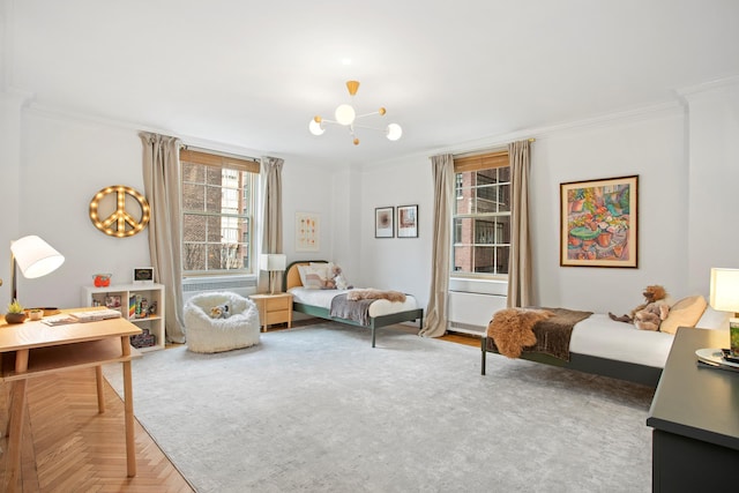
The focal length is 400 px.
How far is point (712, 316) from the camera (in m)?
2.786
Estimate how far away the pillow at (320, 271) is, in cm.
641.8
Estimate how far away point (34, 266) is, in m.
2.205
